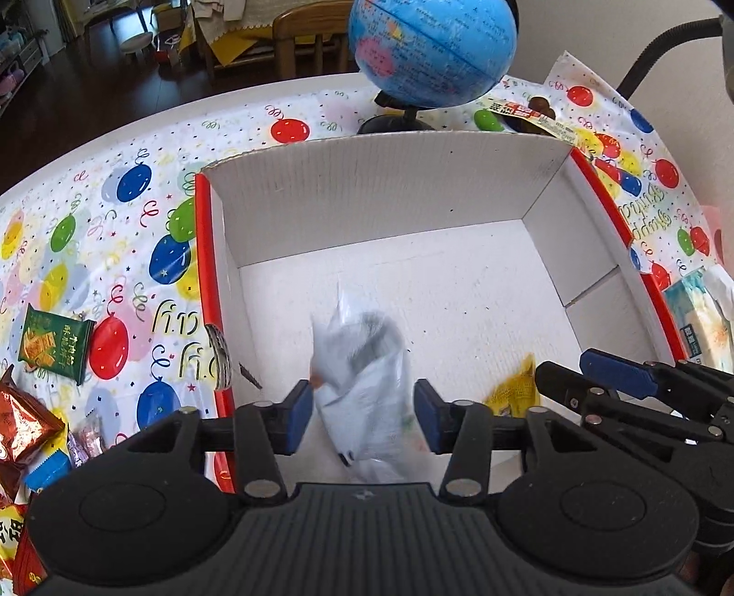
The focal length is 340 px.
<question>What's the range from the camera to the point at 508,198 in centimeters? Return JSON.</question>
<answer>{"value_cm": 27.6}</answer>
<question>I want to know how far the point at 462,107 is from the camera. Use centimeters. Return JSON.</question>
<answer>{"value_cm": 36.2}</answer>
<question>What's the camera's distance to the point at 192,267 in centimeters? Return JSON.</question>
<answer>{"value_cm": 25.6}</answer>
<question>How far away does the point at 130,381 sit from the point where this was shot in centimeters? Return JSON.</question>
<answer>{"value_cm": 21.4}</answer>
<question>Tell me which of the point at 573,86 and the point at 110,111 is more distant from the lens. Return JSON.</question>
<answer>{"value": "point at 110,111"}</answer>
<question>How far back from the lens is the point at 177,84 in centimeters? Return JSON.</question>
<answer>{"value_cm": 148.6}</answer>
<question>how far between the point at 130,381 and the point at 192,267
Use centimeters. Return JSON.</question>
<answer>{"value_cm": 10.5}</answer>
